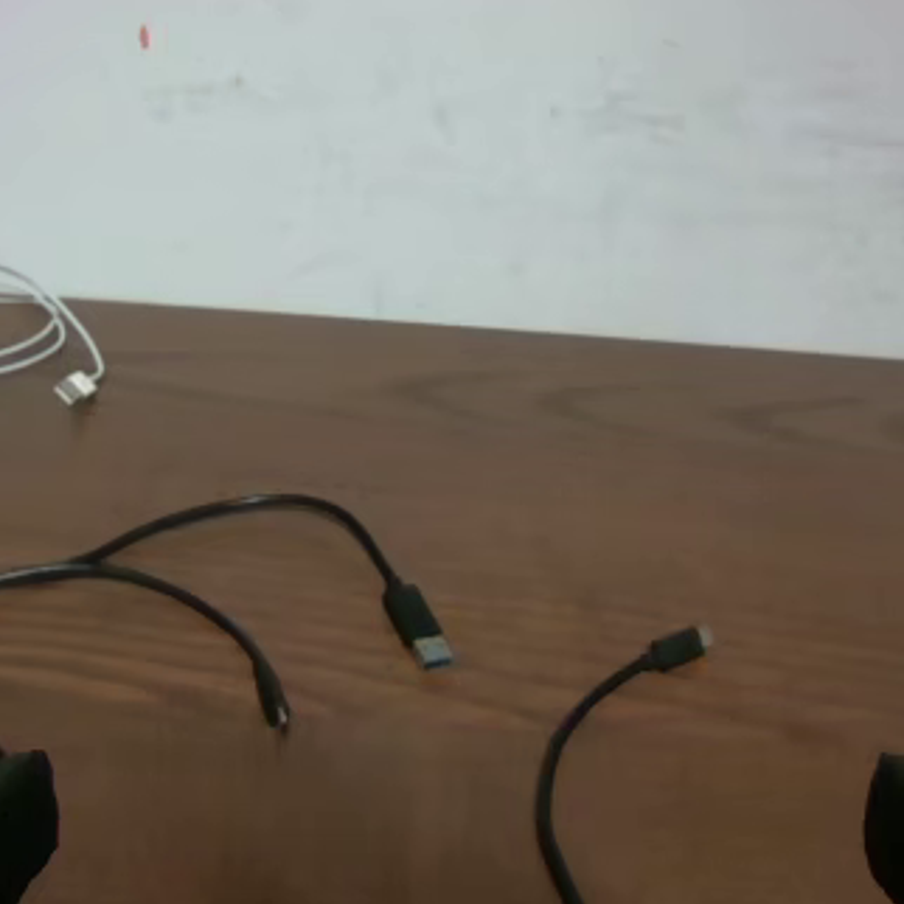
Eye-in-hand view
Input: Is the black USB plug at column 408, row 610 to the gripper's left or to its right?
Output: left
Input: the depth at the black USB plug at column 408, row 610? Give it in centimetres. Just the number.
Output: 35.7
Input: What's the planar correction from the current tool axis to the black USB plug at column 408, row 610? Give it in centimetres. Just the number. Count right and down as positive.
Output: -2.3, 13.4
